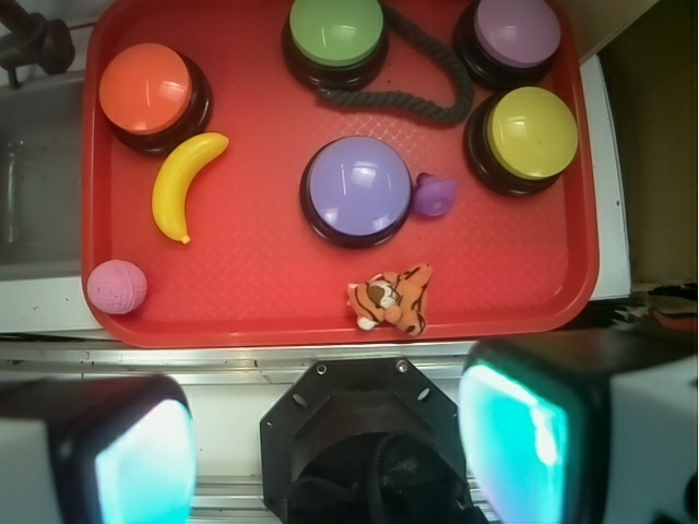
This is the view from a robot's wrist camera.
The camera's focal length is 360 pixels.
What's the depth of the small pink dimpled ball @ <118, 286> in this frame? Roughly 0.257 metres from the viewpoint.
How much distance separates the camera from the red tray @ <251, 312>? I'd estimate 0.288 metres.
Distance of the pink button @ <514, 36> from the lens? About 0.264 metres.
What's the depth of the surface at <355, 278> in this frame? The camera is 0.290 metres from the surface at <355, 278>.
What's the z-distance of the surface at <501, 316> from the camera? About 0.285 metres from the camera.
how far the pink button @ <514, 36> from the small pink dimpled ball @ <118, 286> 0.355 metres
Depth to the surface at <265, 140>, please. Estimated at 0.295 metres.
I want to know how far the surface at <382, 250> is from the camera. Its depth is about 0.293 metres.
